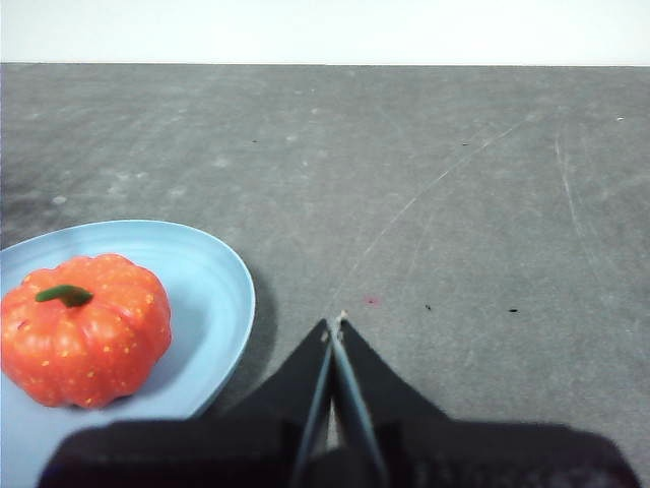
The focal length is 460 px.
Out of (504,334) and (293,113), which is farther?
(293,113)

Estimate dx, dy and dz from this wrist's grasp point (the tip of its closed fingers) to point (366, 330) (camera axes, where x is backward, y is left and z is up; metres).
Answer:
(-0.145, -0.020, -0.028)

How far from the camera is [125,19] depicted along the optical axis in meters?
0.702

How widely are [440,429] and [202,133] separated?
0.501m

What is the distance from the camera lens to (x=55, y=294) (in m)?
0.202

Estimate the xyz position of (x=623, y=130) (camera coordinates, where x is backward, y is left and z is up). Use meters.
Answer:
(-0.501, -0.316, 0.122)

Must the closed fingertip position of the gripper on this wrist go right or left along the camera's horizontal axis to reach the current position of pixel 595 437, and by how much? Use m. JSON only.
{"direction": "right", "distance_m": 0.033}

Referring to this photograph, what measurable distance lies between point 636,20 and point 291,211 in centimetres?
61.2

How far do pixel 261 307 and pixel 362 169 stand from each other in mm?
198

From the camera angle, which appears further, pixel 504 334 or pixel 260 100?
pixel 260 100

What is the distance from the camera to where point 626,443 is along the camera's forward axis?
0.219 m

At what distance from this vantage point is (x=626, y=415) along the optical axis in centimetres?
23.1

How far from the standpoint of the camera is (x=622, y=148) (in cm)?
46.4

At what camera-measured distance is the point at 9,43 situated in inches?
28.86

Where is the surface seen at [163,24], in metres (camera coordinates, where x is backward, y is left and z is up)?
(-0.703, 0.260, 0.333)

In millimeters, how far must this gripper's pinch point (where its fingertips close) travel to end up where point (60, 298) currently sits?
142

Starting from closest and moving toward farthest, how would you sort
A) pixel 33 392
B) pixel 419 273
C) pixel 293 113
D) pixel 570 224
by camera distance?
pixel 33 392 < pixel 419 273 < pixel 570 224 < pixel 293 113

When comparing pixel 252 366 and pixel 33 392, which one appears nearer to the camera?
pixel 33 392

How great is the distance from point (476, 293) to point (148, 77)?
1.924 feet

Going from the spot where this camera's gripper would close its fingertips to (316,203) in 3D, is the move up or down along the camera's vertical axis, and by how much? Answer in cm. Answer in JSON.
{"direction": "up", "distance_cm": 5.9}

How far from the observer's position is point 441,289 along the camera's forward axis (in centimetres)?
30.5

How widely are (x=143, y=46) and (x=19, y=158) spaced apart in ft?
1.115

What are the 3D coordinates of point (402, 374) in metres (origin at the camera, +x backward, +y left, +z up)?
(-0.252, -0.038, -0.073)

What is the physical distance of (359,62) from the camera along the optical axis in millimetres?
715

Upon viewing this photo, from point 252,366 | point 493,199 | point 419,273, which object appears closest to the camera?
point 252,366

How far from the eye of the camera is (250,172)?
1.439 feet

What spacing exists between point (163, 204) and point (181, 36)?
17.17 inches
